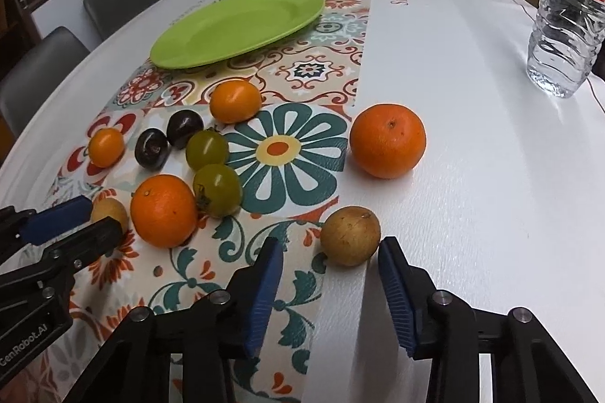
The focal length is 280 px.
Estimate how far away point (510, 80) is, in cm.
20.8
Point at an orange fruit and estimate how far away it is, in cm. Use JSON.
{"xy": [388, 134], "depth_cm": 13.5}
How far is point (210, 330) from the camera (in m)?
0.062
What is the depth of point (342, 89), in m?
0.208
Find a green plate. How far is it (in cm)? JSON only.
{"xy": [243, 23], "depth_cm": 30.7}
